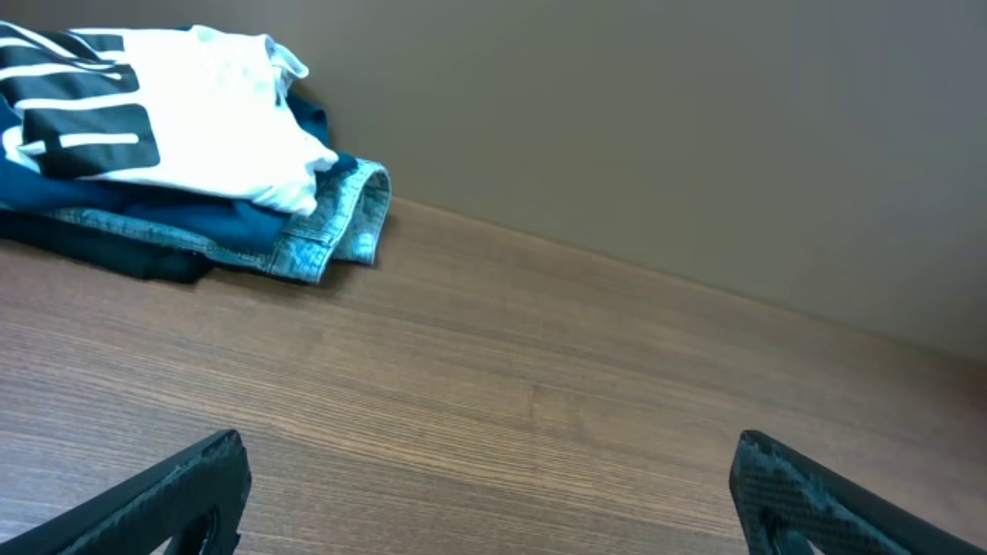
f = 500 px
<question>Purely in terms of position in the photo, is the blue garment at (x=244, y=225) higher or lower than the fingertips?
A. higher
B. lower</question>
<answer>A. higher</answer>
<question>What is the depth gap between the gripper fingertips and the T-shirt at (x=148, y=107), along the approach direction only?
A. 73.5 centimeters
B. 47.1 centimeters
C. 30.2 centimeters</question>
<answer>C. 30.2 centimeters</answer>
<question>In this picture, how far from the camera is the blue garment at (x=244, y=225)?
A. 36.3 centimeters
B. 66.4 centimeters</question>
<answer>A. 36.3 centimeters</answer>
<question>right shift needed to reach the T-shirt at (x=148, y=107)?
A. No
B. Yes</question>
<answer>A. No</answer>
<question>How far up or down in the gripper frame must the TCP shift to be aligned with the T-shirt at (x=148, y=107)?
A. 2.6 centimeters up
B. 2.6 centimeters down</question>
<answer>A. 2.6 centimeters up</answer>
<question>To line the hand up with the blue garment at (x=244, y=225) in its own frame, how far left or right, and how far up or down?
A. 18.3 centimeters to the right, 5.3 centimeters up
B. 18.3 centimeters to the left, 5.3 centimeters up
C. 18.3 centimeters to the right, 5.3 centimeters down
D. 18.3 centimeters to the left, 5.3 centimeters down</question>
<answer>D. 18.3 centimeters to the left, 5.3 centimeters down</answer>
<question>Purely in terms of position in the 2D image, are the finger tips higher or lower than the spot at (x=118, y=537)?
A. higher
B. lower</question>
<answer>A. higher</answer>
